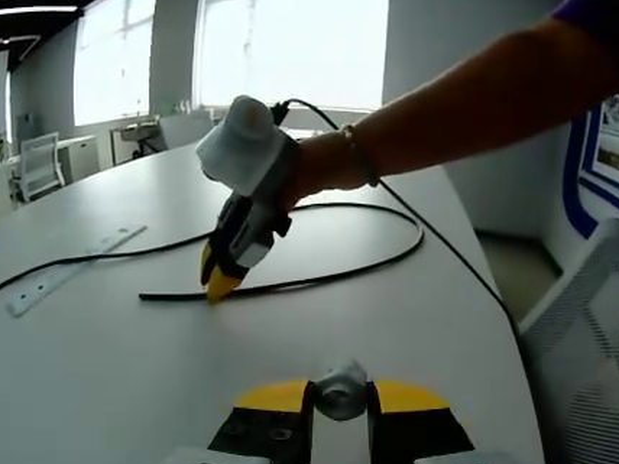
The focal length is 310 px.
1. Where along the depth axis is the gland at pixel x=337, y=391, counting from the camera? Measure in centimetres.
11.1
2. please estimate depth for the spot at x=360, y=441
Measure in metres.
0.178
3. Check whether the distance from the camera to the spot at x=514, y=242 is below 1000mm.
nope
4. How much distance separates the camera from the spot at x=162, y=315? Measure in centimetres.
29.8
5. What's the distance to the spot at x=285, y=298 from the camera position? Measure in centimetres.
33.7
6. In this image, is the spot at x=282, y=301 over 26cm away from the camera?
yep
